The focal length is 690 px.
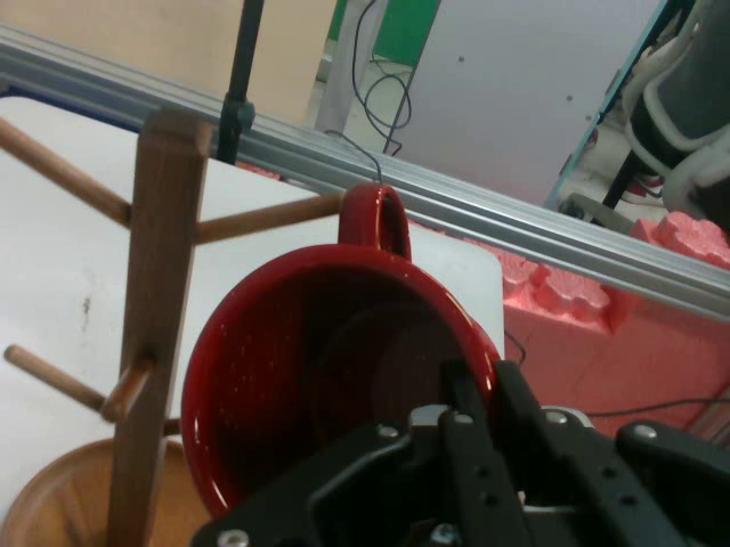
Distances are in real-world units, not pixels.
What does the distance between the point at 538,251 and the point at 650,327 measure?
0.974 feet

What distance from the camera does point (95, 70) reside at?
91.3 cm

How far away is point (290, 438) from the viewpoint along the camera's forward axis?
23.5cm

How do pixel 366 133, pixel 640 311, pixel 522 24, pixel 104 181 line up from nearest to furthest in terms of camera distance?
pixel 104 181, pixel 522 24, pixel 640 311, pixel 366 133

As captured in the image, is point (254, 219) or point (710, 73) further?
point (710, 73)

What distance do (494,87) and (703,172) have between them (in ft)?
1.717

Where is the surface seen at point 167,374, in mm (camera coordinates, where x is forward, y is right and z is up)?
(311, -89, -46)

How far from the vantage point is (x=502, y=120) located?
1.126 m

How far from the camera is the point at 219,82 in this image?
1.015 metres

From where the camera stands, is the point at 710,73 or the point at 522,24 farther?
the point at 710,73

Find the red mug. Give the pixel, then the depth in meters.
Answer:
(341, 365), 0.248 meters

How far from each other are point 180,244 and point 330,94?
2.948 ft

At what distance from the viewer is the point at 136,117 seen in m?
0.943

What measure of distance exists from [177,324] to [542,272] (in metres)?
0.997

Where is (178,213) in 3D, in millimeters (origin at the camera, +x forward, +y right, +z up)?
(258, -70, 22)

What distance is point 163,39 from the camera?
0.977 meters

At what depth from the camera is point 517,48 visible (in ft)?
3.456

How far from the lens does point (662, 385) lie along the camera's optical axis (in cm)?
125.7
